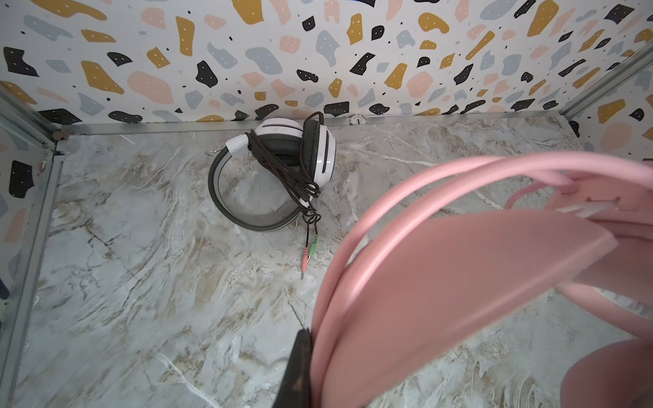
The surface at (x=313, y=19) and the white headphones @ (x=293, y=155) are 18.7 cm apart.
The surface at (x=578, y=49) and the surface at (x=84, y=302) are 96.2 cm apart.
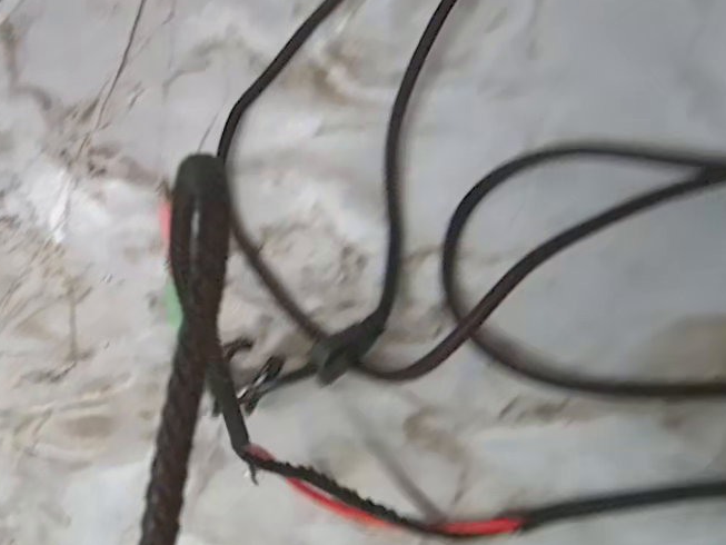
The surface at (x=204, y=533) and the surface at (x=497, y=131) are 16.4 cm apart.
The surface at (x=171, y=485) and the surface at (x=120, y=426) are 20.1 cm apart.
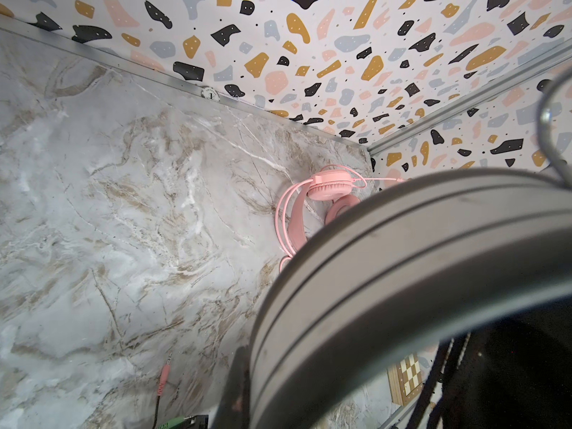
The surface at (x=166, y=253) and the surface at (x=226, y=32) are 34.6 cm apart.
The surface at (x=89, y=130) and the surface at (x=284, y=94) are 39.3 cm apart.
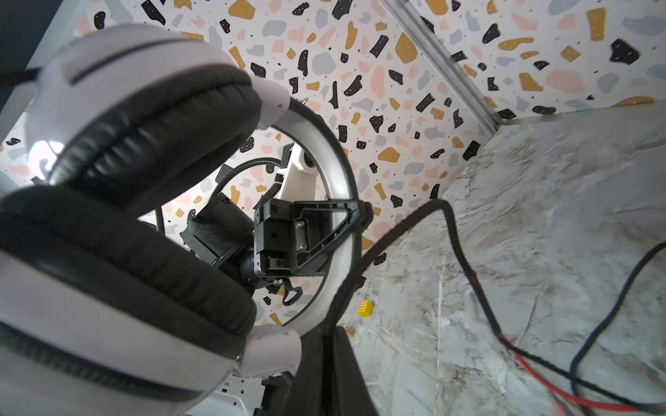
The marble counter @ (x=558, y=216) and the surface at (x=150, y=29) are 50.5 cm apart.
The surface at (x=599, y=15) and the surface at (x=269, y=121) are 50.5 cm apart.
